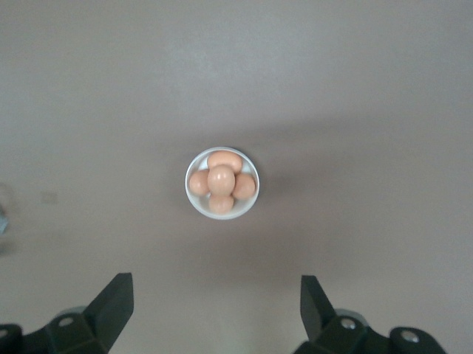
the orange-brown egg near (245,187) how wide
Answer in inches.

It's about 1.3 in across.

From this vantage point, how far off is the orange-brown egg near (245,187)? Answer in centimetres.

Approximately 45.7 cm.

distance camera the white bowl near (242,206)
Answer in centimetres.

Approximately 47.8 cm.

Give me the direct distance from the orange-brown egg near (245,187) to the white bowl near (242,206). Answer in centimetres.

Estimated: 3.9 cm.

